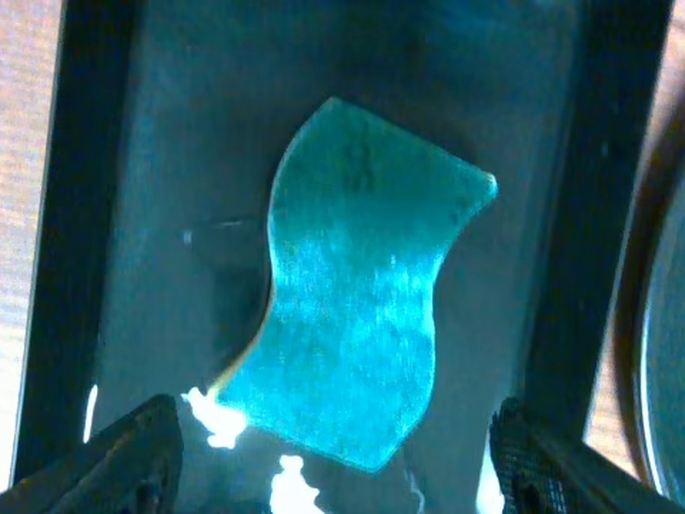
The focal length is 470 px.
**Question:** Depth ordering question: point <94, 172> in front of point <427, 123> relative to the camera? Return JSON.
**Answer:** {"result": true}

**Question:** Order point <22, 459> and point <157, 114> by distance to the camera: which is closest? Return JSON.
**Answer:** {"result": "point <22, 459>"}

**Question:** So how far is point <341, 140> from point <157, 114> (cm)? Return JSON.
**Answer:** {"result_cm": 7.2}

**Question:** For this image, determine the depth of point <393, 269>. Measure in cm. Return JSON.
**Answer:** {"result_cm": 16.1}

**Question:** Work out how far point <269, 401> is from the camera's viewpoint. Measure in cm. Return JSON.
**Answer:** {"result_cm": 16.1}

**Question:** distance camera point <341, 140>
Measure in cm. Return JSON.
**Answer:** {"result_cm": 15.6}

